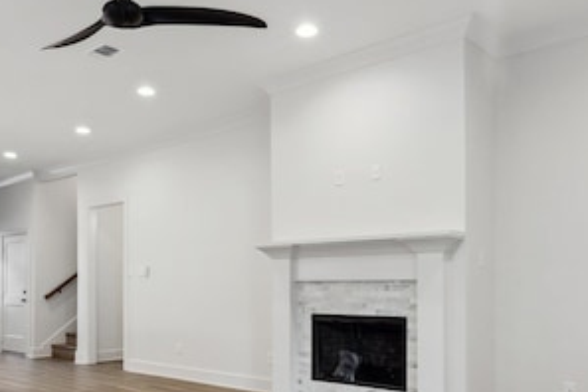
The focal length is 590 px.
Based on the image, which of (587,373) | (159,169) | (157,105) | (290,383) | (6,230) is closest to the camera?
(587,373)

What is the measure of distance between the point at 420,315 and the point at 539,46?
2.25 metres

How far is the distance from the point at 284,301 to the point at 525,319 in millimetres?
1990

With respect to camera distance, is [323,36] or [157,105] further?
[157,105]

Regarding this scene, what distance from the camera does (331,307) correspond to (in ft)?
16.4

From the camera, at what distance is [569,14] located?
4.49m

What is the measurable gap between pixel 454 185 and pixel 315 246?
124 cm

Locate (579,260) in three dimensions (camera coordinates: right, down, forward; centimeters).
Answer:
(208, 49, 441)

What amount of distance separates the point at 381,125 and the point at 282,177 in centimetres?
106

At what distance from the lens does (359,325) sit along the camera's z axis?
4.88 meters

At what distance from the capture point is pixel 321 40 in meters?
4.81

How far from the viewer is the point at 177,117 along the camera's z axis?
6812mm

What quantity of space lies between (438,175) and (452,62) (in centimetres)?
81

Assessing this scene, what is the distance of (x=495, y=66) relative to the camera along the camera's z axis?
4.96 m

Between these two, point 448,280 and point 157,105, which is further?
point 157,105

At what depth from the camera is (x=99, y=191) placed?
8.40 meters

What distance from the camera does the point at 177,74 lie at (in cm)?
549

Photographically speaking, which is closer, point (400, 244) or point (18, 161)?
point (400, 244)

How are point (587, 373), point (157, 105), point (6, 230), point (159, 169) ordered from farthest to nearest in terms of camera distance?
1. point (6, 230)
2. point (159, 169)
3. point (157, 105)
4. point (587, 373)

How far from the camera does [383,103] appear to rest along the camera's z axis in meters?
4.90

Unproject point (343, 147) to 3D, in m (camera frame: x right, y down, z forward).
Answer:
(0.41, -0.38, 5.08)

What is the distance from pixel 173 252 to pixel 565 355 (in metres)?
4.57

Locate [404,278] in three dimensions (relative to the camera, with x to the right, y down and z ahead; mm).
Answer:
(853, 650, 4569)
